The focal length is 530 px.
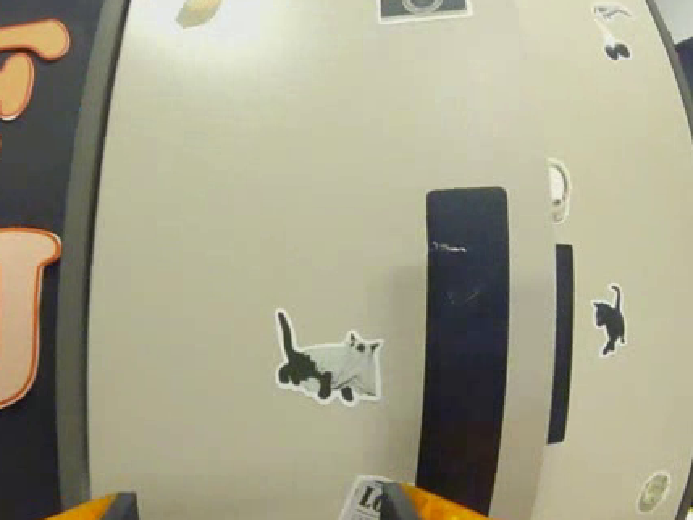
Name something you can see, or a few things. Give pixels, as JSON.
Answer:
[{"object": "shoe cabinet", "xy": [616, 157]}, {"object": "cat sticker", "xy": [330, 359]}, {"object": "black vertical handle", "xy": [466, 343]}]

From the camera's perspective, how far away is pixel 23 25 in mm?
710

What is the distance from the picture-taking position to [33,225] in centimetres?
66.9

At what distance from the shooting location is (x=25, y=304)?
65.0 centimetres

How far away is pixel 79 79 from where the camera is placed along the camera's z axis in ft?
2.352

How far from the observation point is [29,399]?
2.111 feet

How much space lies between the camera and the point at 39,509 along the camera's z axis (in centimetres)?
63.7

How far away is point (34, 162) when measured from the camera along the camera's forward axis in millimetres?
681

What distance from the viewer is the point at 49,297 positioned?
2.175ft
